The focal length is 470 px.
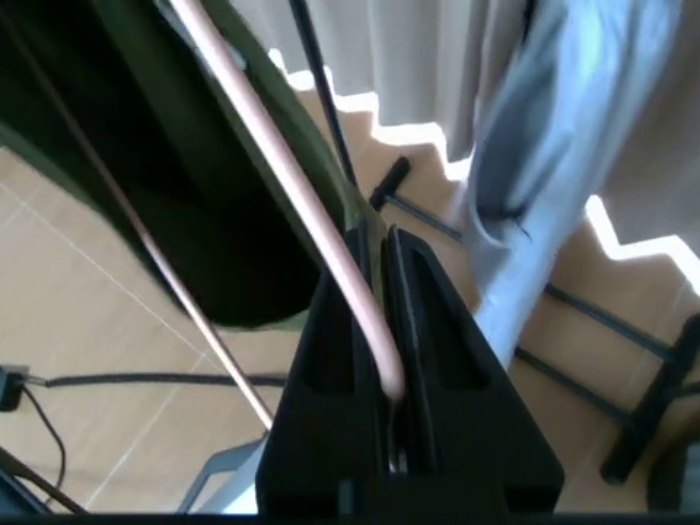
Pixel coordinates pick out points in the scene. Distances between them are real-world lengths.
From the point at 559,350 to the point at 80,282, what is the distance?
48.98 inches

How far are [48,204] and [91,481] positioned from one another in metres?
0.814

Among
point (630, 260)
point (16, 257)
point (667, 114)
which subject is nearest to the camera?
point (667, 114)

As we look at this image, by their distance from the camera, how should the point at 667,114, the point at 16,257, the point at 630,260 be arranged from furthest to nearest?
the point at 16,257 → the point at 630,260 → the point at 667,114

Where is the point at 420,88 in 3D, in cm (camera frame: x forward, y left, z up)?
(100.8, -14.8, 36.7)

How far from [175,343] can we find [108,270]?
0.312 metres

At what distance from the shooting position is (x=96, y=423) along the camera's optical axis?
46.64 inches

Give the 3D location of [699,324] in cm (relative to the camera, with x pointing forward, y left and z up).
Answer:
(96.9, -70.4, -12.5)

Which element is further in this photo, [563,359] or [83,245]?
[83,245]

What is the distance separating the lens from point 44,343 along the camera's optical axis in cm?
128.8

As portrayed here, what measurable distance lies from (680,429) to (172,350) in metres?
1.128

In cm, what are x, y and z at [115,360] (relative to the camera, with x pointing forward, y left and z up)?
(123.4, 61.0, -25.7)

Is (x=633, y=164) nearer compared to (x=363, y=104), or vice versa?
(x=633, y=164)

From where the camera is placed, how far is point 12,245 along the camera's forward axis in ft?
4.607

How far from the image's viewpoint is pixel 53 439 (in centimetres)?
119.5

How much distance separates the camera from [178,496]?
1092 millimetres

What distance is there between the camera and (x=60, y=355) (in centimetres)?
126.8

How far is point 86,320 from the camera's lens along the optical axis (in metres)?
1.287

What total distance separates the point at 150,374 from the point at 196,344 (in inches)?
5.22

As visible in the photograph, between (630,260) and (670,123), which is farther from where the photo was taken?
(630,260)

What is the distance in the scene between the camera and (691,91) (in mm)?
697

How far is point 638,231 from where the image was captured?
1044mm

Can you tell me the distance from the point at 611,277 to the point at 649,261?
85 millimetres
